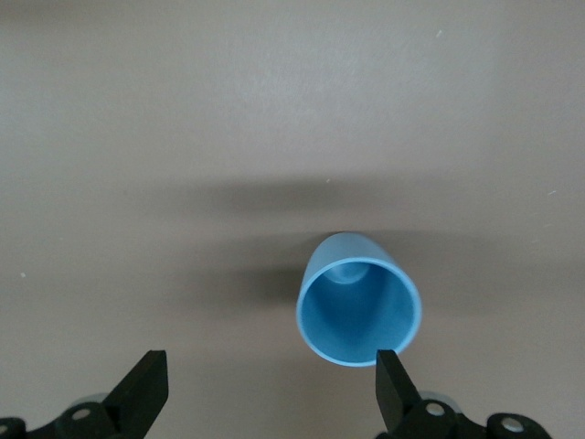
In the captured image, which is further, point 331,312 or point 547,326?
point 547,326

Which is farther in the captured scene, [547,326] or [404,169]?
[547,326]

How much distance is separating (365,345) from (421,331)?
0.353 ft

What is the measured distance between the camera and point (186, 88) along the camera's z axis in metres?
0.294

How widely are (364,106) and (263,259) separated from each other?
16.2cm

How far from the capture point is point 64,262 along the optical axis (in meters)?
0.344

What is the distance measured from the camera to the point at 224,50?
0.285 meters

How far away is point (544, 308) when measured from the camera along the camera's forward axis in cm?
33.6

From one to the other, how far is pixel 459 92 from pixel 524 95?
0.052 meters

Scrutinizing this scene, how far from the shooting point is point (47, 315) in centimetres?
36.1

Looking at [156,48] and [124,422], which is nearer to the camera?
[124,422]

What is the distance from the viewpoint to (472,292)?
0.335 meters

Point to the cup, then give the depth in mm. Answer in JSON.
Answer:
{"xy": [359, 311], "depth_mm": 307}

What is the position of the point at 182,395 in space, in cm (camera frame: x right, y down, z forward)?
(-12.3, 18.7, 38.3)

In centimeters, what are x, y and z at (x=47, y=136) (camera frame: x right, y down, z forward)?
(-21.9, -7.7, 31.0)

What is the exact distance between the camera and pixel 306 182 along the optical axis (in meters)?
0.312

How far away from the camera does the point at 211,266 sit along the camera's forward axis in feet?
1.110

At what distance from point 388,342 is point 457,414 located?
6.29 inches
